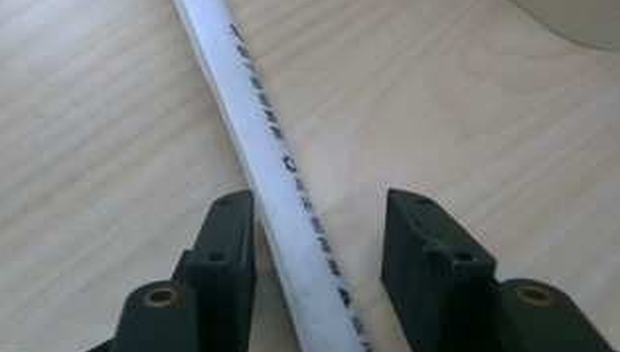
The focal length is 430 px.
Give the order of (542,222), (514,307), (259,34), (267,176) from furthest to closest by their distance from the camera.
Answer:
(259,34) → (542,222) → (267,176) → (514,307)

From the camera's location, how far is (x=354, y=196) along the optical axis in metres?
0.12

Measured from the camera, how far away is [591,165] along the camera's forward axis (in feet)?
0.42

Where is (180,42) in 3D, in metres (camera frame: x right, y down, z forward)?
(-0.042, -0.043, 0.138)

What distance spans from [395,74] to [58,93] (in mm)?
105

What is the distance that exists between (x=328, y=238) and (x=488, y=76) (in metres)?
0.07

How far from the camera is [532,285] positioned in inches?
2.77

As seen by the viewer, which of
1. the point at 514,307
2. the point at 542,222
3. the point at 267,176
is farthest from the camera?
the point at 542,222

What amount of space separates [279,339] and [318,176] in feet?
0.15

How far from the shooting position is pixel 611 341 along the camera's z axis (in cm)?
10.9

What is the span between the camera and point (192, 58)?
0.446 feet

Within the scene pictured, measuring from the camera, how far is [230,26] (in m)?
0.13

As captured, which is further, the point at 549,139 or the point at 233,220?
the point at 549,139

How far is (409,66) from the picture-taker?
0.453ft

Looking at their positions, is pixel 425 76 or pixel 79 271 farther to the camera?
pixel 425 76

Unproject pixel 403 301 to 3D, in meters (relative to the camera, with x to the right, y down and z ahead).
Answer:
(0.019, 0.025, 0.086)

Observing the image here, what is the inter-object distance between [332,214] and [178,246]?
4.3 centimetres

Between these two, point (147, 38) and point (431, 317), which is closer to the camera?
point (431, 317)

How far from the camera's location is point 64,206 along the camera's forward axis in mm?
115

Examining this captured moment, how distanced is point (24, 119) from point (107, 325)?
0.07 metres

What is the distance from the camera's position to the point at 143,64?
134 millimetres

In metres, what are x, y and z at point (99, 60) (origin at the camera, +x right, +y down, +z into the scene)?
(-0.067, -0.037, 0.134)

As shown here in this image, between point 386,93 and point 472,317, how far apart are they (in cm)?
7.9
